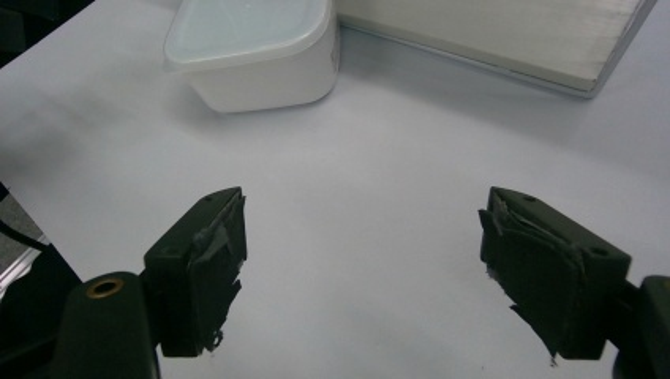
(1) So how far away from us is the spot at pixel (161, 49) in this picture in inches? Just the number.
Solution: 14.3
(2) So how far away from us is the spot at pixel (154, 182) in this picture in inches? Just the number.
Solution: 10.8
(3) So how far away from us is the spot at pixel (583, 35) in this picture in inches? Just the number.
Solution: 9.3
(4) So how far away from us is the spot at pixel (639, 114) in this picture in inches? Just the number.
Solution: 8.5
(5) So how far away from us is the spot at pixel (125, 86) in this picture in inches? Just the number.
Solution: 13.6
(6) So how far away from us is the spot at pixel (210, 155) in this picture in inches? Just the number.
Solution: 10.8
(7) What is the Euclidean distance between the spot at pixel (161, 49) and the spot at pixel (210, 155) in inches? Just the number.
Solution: 6.8
